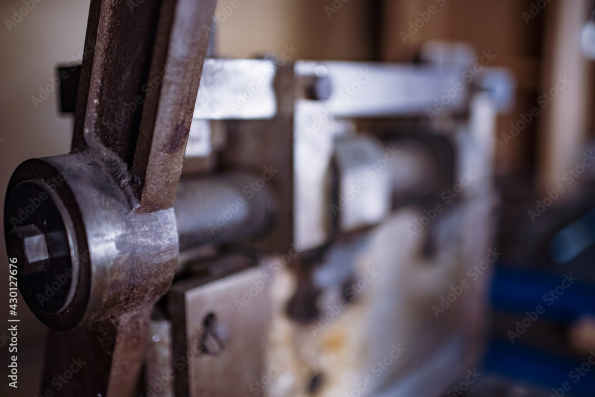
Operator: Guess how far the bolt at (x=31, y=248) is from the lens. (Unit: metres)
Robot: 0.306 metres
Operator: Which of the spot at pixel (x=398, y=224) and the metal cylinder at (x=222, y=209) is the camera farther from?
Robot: the spot at pixel (x=398, y=224)
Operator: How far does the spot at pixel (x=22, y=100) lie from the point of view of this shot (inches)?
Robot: 19.1 inches
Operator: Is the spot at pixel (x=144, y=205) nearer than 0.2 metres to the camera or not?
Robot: no
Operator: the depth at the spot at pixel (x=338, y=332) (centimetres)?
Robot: 49.4 centimetres
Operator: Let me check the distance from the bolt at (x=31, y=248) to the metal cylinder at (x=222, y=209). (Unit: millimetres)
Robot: 120 millimetres
